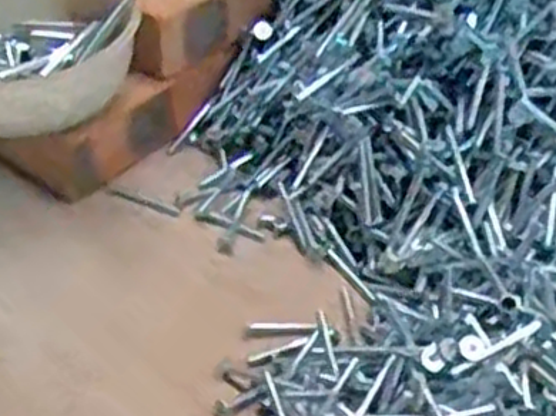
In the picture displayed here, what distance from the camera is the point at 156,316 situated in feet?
1.745

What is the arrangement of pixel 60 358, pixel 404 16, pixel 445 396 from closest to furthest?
pixel 445 396
pixel 60 358
pixel 404 16

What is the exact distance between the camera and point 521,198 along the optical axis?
1.740ft

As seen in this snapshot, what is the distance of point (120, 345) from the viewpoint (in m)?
0.516

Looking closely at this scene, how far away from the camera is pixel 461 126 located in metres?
0.548

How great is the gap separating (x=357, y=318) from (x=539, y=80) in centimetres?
17.6

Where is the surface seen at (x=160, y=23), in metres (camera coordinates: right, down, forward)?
(-0.079, -0.123, 0.601)

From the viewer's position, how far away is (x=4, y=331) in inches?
20.41

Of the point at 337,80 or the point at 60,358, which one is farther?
the point at 337,80

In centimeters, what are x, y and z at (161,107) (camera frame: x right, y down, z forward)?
(-8.6, -7.4, 65.7)

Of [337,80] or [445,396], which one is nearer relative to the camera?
[445,396]

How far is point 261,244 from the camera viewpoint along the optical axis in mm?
583

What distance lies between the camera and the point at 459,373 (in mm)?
433

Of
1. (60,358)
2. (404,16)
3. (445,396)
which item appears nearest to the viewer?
(445,396)

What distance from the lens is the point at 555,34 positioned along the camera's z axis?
0.543m

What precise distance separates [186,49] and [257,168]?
0.100 metres

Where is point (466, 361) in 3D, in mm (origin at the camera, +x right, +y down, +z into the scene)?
(90, 74, 434)

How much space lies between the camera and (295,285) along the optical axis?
0.550m

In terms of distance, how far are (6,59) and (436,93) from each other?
0.291m

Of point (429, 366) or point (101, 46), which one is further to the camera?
point (101, 46)

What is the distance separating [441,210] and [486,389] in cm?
13.6

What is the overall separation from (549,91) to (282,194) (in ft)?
0.576

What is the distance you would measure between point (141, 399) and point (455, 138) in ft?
0.787
